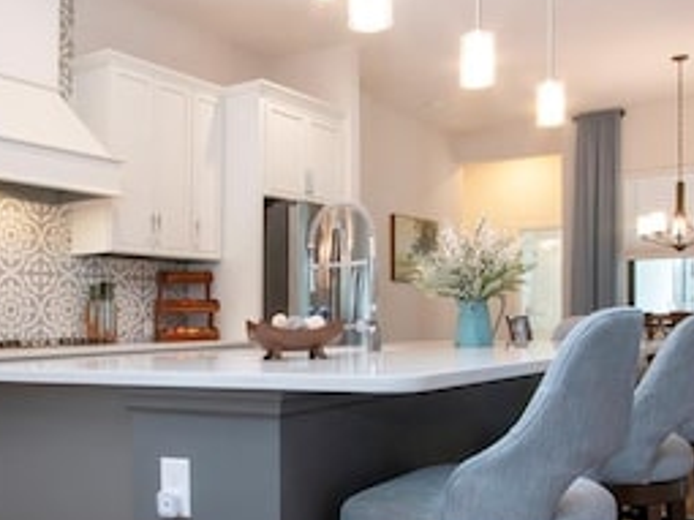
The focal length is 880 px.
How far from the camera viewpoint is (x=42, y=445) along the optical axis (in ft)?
7.01

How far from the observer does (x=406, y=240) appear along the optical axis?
881 cm

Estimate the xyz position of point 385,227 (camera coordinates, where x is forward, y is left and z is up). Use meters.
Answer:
(8.39, -0.30, 0.29)

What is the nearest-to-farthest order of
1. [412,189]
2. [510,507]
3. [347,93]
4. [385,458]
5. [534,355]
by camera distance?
[510,507] < [385,458] < [534,355] < [347,93] < [412,189]

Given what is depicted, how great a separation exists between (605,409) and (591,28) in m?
5.31

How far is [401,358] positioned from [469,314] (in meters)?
0.92

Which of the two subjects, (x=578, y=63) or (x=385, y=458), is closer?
(x=385, y=458)

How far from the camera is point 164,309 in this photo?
5426 mm

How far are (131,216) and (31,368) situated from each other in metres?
2.94

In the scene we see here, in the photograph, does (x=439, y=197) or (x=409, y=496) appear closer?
(x=409, y=496)

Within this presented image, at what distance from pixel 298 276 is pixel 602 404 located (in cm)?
410

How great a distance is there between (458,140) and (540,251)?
5.07 feet

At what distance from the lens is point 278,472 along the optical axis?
1.77 meters

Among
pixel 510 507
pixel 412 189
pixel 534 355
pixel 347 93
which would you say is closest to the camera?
pixel 510 507

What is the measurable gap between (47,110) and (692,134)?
6535 millimetres

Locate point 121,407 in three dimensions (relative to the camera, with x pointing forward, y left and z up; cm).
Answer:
(200, 53, -34)

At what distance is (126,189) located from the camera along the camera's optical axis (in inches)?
191

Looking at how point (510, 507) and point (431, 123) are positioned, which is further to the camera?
point (431, 123)

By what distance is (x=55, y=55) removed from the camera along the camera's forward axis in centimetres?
445

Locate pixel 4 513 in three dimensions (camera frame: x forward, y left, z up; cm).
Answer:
(219, 91, -67)

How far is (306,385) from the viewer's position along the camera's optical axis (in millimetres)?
1589

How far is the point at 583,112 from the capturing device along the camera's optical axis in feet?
30.3

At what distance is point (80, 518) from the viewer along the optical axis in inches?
81.0
